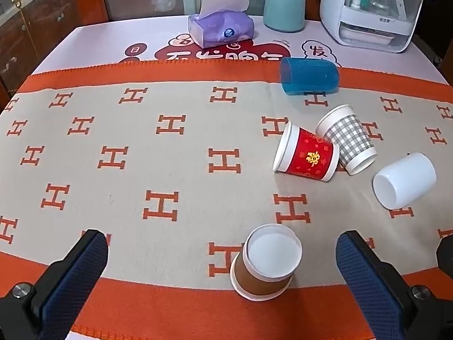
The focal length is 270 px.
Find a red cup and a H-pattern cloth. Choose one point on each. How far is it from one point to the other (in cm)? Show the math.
Red cup: at (304, 154), depth ≈ 33.2 cm
H-pattern cloth: at (157, 156), depth ≈ 40.3 cm
Gap in the image plane ≈ 20.0 cm
Depth gap = 40.3 - 33.2 = 7.1 cm
Distance = sqrt(gap in the image plane^2 + depth gap^2) = sqrt(20.0^2 + 7.1^2) = 21.2 cm
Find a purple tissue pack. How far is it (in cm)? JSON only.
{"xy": [225, 26], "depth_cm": 57.5}
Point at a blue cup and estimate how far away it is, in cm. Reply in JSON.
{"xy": [302, 76], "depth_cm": 45.0}
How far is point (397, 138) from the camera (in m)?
0.417
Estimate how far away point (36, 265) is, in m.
0.290
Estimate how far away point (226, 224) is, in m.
0.335
